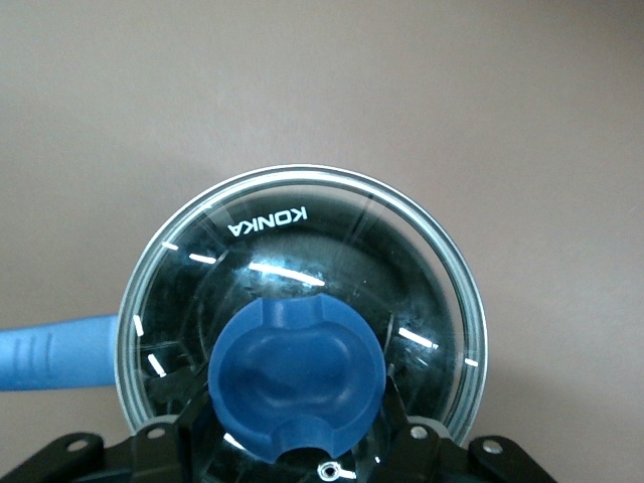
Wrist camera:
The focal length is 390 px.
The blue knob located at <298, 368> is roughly 0.06m across.
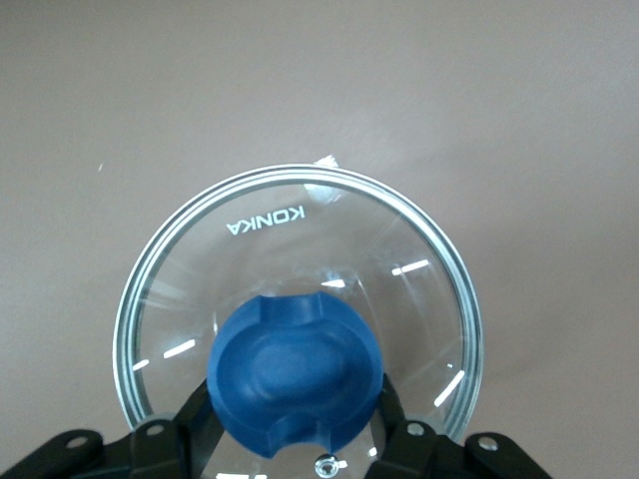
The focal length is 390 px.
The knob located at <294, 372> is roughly 0.06m across.
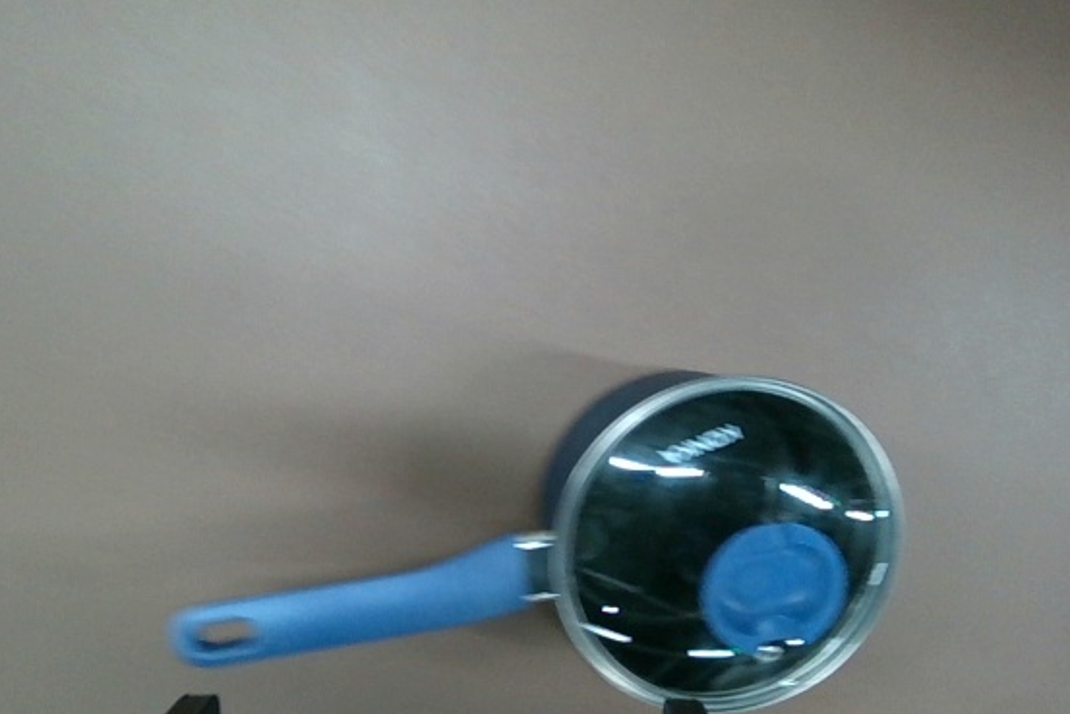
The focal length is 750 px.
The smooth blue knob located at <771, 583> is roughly 0.07m across.
